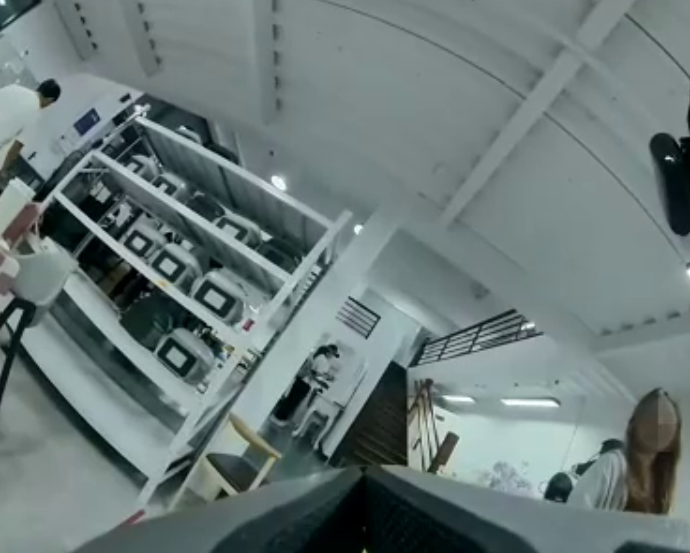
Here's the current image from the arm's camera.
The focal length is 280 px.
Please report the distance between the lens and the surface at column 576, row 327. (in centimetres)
246.1

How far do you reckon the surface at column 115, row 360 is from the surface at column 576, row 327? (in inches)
174.5

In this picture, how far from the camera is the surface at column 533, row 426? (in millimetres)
3906

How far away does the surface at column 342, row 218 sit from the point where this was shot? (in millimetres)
1862

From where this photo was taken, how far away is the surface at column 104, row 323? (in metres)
1.437

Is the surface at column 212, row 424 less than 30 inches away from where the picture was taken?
No.

